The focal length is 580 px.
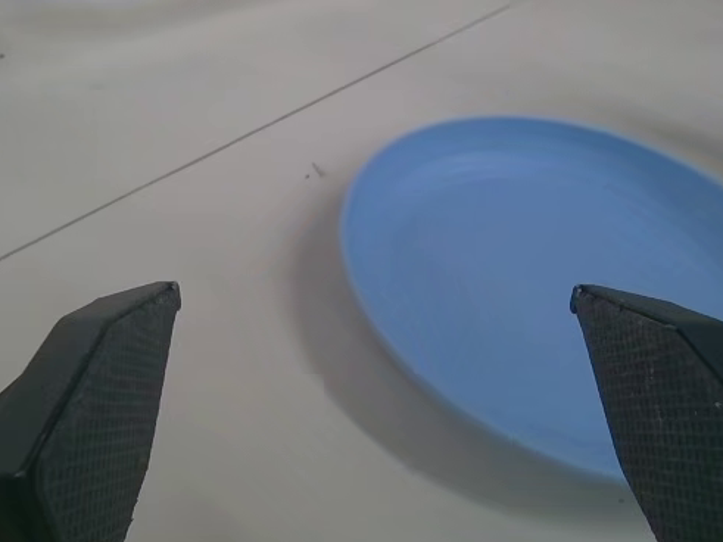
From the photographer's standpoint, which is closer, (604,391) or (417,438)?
(604,391)

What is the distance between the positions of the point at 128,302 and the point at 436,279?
0.535 feet

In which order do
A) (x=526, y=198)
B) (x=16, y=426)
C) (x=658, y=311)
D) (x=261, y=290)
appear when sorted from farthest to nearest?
(x=526, y=198) > (x=261, y=290) > (x=658, y=311) > (x=16, y=426)

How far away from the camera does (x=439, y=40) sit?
0.418 metres

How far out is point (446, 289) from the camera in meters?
0.230

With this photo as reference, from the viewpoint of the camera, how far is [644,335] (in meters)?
0.084

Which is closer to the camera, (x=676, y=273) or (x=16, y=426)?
(x=16, y=426)

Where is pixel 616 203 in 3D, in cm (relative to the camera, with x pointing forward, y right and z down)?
(28.7, 12.2, -3.3)

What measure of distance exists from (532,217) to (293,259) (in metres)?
0.113

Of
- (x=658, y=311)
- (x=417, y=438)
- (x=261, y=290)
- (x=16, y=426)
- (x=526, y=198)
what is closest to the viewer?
(x=16, y=426)

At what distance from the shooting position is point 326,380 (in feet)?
0.652

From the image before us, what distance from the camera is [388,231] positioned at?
24.5 centimetres

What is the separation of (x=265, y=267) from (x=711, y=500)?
0.186 meters

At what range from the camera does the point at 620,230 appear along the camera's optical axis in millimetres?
275

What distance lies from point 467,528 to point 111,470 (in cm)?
12.5

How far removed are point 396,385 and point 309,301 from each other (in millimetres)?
49

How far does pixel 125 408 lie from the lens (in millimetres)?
75

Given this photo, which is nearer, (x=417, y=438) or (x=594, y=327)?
(x=594, y=327)

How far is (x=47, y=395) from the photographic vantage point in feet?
0.204

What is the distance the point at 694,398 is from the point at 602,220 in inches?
8.68

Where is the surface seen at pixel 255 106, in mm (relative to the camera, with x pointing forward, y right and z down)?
(324, -60, -93)

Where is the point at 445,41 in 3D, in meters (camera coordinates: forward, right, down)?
(0.414, 0.059, -0.163)

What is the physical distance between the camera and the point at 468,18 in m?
0.448
